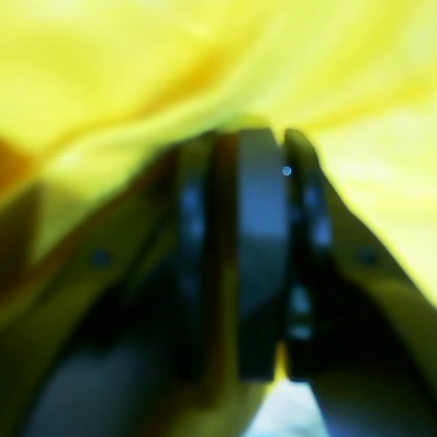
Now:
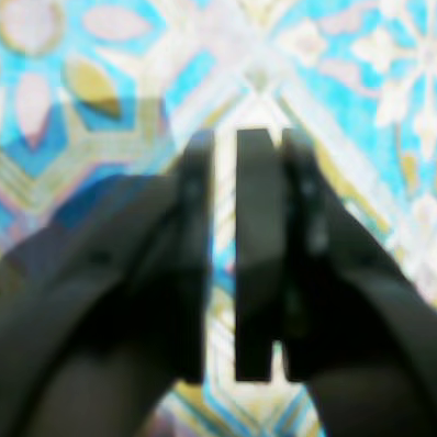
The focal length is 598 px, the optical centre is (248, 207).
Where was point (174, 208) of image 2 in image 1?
on the gripper
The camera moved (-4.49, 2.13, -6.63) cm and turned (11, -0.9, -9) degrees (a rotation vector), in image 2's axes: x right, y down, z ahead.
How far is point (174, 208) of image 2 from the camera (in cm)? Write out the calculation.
Match in image 1: it moves with the camera, so can't triangulate
Estimated depth ≈ 9.7 cm
